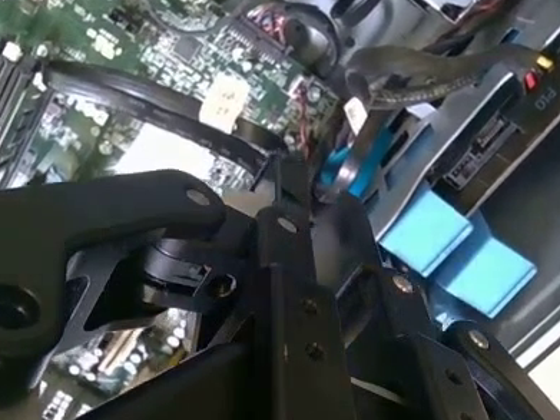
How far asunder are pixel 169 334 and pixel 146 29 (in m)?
0.20

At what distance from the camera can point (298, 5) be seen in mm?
297

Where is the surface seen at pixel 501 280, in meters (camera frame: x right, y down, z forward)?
(0.081, 0.026, 0.204)

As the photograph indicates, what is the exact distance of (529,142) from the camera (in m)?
0.19

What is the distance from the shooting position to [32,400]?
0.228 ft

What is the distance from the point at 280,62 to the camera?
1.027 feet

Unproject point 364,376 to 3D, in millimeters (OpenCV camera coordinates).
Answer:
(16, 31, 105)

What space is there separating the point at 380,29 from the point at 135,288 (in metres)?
0.25

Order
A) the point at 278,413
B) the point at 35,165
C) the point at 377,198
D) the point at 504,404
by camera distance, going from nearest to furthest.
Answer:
the point at 278,413, the point at 504,404, the point at 377,198, the point at 35,165

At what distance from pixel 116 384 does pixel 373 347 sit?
0.34m

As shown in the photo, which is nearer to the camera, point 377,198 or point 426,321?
point 426,321

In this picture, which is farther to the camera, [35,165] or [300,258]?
[35,165]

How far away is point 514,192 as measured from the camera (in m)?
0.28

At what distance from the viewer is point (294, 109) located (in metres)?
0.32

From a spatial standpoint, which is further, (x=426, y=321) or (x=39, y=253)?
(x=426, y=321)

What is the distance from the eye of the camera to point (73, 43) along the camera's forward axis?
1.046 feet

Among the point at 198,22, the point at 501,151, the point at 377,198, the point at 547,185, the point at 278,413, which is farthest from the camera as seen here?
the point at 198,22

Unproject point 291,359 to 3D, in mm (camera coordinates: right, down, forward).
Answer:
(2, 21, 78)

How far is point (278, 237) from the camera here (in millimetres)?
112

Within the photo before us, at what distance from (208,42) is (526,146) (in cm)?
18.7

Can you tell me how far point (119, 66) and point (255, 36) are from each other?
8.0cm

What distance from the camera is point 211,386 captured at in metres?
0.08

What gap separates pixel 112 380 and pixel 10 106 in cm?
20.0
